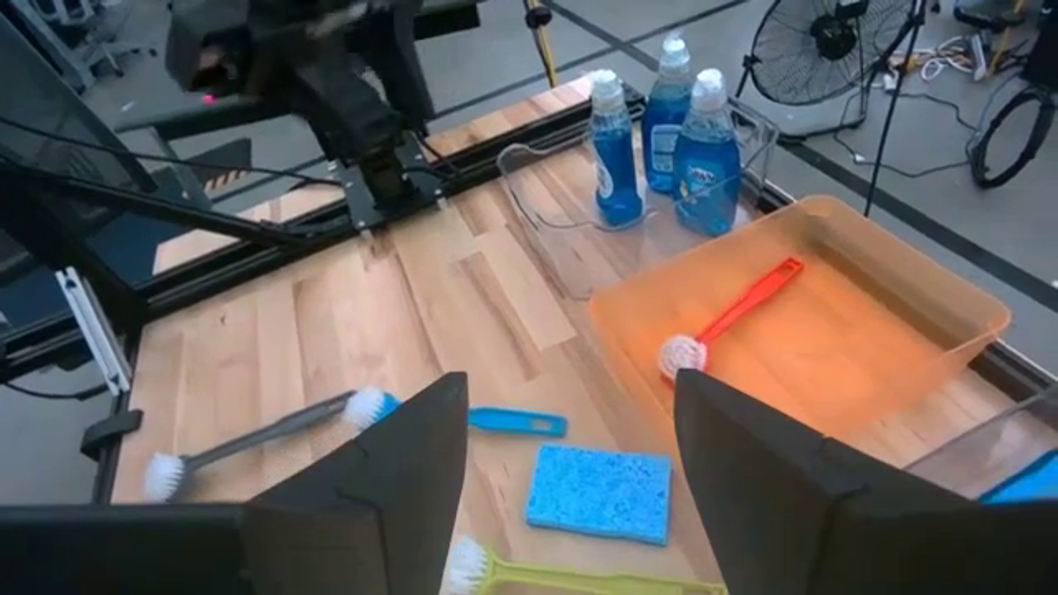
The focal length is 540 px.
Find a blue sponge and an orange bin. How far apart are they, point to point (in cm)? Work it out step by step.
Blue sponge: at (600, 488), depth ≈ 40.2 cm
Orange bin: at (880, 323), depth ≈ 46.3 cm
Offset across the image ≈ 28.0 cm
Depth offset = 46.3 − 40.2 = 6.1 cm
Distance = √(offset across the image² + depth offset²) = √(28.0² + 6.1²) = 28.7 cm
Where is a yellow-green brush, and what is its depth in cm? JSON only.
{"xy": [480, 571], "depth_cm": 36.2}
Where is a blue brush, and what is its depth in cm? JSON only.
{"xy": [372, 404], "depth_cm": 47.7}
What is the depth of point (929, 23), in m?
2.327
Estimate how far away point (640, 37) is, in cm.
297.9
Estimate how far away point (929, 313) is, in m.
0.434
